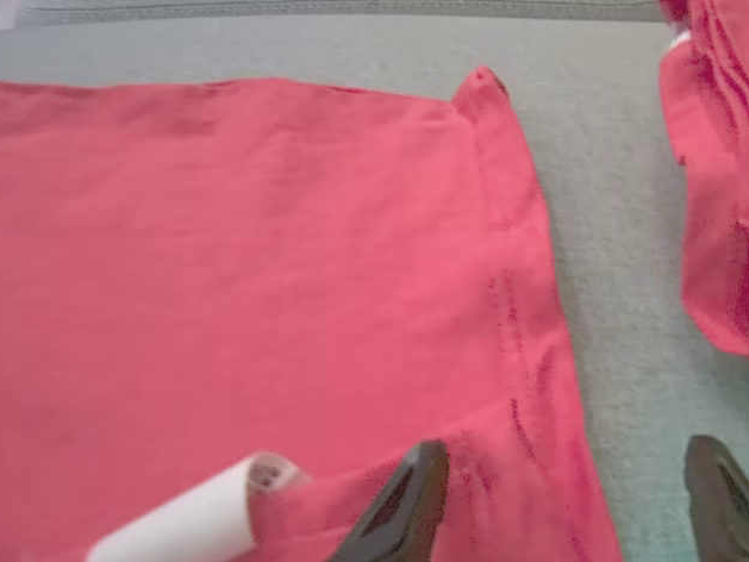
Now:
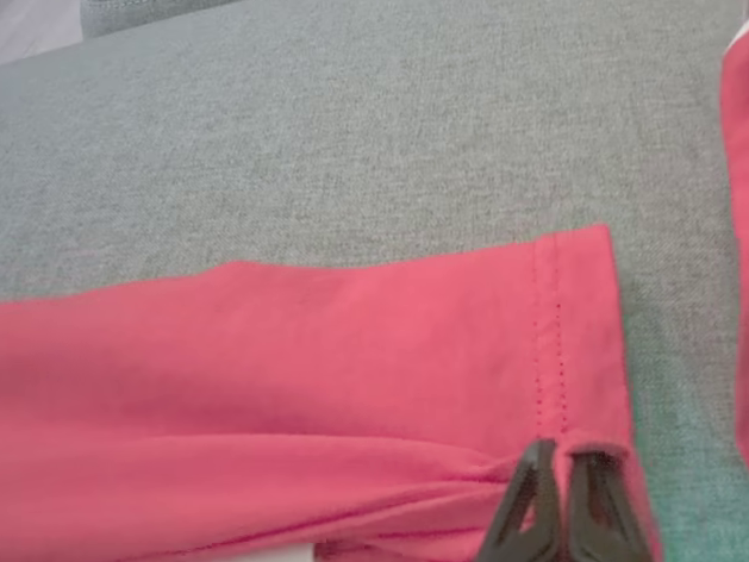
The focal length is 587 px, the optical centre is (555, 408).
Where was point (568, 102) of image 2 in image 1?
[526, 107]
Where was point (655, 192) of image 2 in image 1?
[600, 168]
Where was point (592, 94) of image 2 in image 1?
[545, 104]
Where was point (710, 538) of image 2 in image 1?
[660, 385]
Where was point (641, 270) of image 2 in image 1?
[593, 214]
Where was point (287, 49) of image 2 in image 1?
[270, 45]
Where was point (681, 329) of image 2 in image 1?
[627, 252]
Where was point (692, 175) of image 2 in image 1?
[628, 161]
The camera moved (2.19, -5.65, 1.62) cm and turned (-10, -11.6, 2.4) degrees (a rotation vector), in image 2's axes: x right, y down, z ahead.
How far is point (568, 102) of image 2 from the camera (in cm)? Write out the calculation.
In image 1: (526, 107)
Lens distortion: small
With the camera's turn undone = (526, 107) rotated by (10, 11.6, -2.4) degrees = (633, -41)
Shift in y = -41 - 102 = -143 px
Pixels from centre = -41 - 408 = -449 px
Depth = (focal length * move down - pixels from centre * move ahead) / shift = (587 * (-5.65) - (-449) * 1.62) / (-143) = (-3316.55 - (-727.38)) / (-143) = -2589.17 / (-143) = 18.1 cm
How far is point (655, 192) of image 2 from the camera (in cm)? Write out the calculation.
In image 1: (600, 168)
Lens distortion: small
With the camera's turn undone = (600, 168) rotated by (10, 11.6, -2.4) degrees = (720, 21)
Shift in y = 21 - 192 = -171 px
Pixels from centre = 21 - 408 = -387 px
Depth = (focal length * move down - pixels from centre * move ahead) / shift = (587 * (-5.65) - (-387) * 1.62) / (-171) = (-3316.55 - (-626.94)) / (-171) = -2689.61 / (-171) = 15.7 cm
